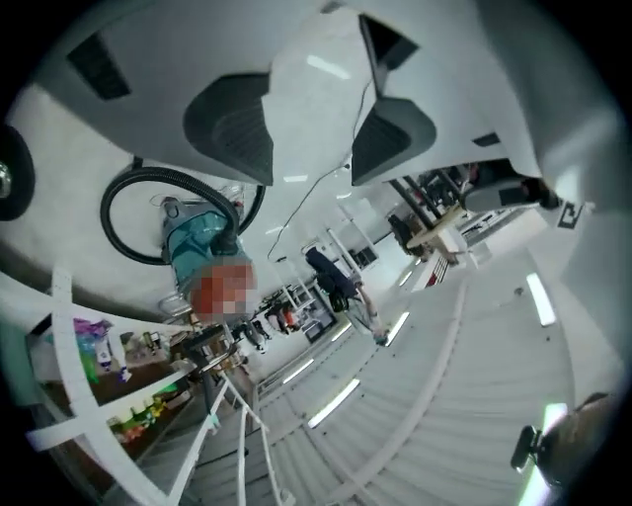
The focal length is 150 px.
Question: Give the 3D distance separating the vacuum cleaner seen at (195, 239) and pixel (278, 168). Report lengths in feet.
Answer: about 1.6 ft

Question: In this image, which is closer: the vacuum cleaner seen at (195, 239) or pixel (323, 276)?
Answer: the vacuum cleaner seen at (195, 239)

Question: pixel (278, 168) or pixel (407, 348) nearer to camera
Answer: pixel (278, 168)

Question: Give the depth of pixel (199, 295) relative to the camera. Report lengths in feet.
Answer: about 1.4 ft

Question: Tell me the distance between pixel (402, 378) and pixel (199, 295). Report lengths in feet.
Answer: about 11.6 ft

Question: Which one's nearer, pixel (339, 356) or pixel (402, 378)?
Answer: pixel (402, 378)

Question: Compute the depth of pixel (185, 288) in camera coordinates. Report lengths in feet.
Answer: about 1.3 ft

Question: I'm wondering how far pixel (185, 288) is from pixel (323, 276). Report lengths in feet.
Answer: about 5.2 ft

